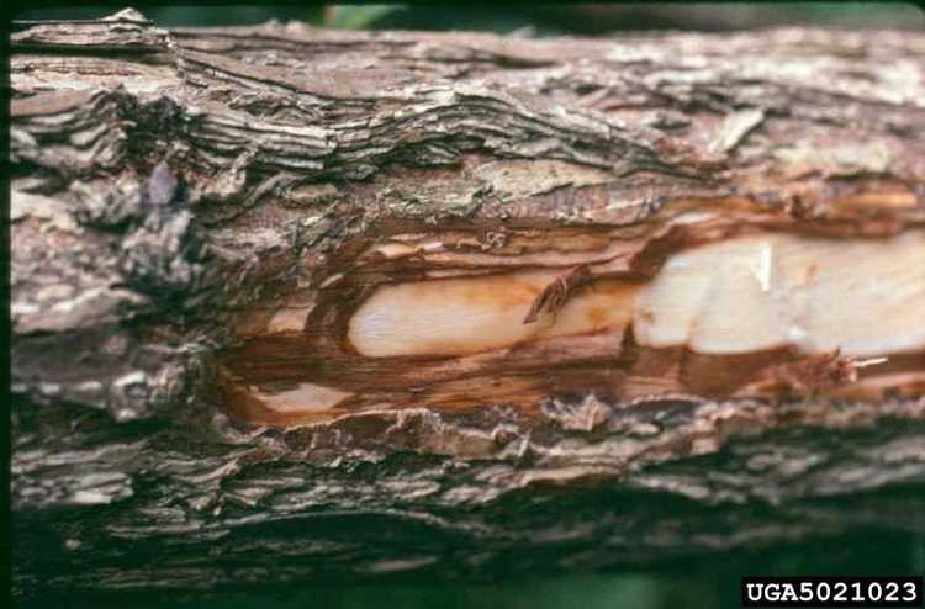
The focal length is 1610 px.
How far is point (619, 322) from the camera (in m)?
0.215
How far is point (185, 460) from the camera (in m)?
0.197
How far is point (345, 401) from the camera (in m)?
0.205
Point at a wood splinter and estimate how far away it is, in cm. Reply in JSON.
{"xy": [559, 292], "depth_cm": 21.0}
